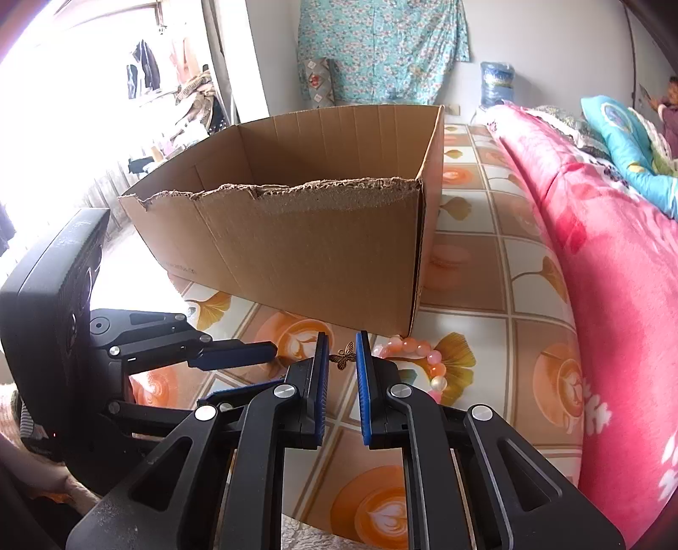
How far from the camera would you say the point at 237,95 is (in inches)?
55.83

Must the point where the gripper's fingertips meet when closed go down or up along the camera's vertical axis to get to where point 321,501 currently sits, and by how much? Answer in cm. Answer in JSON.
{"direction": "down", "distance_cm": 8.4}

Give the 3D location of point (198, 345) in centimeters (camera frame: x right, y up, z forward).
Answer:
(-9.1, -4.1, 13.7)

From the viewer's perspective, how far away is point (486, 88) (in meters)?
1.233

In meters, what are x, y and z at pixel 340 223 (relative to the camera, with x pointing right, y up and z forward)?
(-0.003, 0.024, 0.113)

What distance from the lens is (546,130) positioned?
38.5 cm

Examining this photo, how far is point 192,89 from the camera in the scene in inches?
54.80

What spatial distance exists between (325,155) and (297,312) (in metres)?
0.225

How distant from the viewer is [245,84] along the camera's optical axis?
1.342 meters

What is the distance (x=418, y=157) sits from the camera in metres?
0.273

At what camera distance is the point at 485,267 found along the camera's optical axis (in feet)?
0.646

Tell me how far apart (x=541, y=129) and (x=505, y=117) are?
16.4 centimetres

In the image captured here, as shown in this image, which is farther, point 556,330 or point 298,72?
point 298,72

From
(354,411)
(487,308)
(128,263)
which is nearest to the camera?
(354,411)

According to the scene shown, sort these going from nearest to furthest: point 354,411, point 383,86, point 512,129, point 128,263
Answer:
point 354,411 → point 128,263 → point 512,129 → point 383,86

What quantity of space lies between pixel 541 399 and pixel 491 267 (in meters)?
0.117

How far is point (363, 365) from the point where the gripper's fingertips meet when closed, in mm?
37

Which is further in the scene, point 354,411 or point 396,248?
point 354,411

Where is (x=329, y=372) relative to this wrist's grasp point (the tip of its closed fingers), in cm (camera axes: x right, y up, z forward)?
(-1.2, -2.4, 3.1)

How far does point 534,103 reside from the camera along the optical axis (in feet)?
3.985

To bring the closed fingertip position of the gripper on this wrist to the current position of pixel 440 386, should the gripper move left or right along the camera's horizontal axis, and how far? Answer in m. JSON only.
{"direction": "right", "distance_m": 0.053}

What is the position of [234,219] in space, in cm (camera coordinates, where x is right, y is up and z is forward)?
(-6.5, 3.4, 13.7)

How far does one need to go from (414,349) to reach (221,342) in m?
0.123

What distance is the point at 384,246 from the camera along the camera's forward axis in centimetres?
11.5

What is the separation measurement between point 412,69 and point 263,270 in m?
2.080

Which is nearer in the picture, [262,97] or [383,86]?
[262,97]

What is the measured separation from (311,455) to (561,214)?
0.377 m
